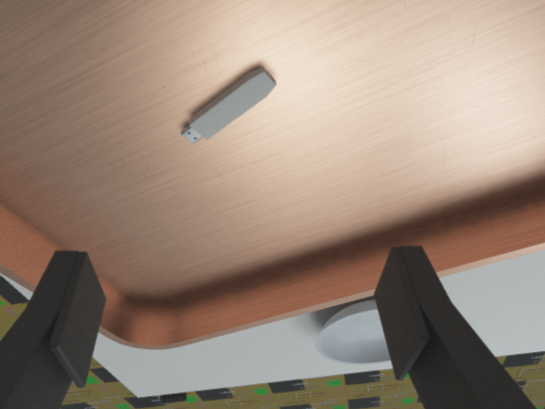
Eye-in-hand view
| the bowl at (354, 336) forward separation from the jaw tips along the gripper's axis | 3 inches. |
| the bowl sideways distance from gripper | 3 inches right. |
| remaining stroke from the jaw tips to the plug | 3 inches. |
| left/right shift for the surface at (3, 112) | 4 inches left. |
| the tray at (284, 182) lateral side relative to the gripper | Right. |
